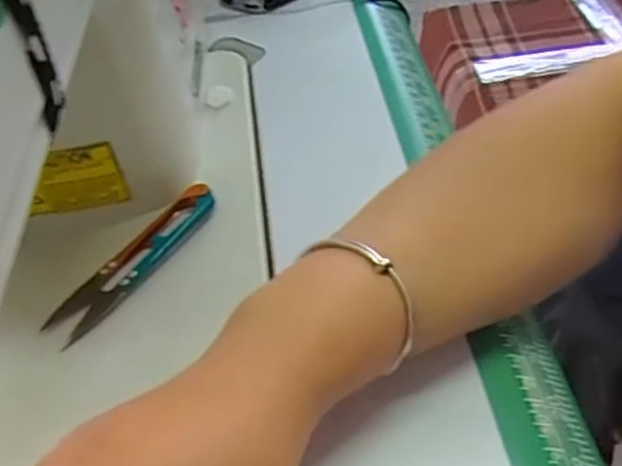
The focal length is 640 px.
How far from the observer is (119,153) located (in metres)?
0.306

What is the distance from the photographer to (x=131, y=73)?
0.281 meters

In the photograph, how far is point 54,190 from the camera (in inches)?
12.32

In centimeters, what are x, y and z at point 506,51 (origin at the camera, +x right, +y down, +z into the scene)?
(29.2, -27.1, 96.3)

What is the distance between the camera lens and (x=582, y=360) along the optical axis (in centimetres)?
56.3

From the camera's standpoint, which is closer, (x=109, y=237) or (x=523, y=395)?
(x=523, y=395)

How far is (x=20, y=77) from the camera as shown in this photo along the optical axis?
0.150 meters

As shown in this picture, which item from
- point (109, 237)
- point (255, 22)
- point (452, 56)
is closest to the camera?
point (109, 237)

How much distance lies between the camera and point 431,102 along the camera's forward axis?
0.392 meters

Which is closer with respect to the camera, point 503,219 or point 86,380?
point 503,219

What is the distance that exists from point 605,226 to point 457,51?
2.510 ft

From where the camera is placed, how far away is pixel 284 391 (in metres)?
0.205

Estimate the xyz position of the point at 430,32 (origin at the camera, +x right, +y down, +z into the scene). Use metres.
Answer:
(0.201, -0.336, 1.078)

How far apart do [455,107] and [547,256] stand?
2.405 ft

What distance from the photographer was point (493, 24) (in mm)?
1097

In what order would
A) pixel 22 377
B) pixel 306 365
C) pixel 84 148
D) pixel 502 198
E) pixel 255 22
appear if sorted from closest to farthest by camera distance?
pixel 306 365, pixel 502 198, pixel 22 377, pixel 84 148, pixel 255 22

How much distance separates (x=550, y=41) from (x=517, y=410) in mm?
873

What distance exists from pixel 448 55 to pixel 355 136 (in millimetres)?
593

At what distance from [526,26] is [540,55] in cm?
10.5

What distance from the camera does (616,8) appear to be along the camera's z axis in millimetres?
995

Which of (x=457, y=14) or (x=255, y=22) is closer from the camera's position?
(x=255, y=22)

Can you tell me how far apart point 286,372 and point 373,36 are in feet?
0.970

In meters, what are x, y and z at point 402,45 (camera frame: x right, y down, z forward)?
(0.061, -0.127, 0.434)
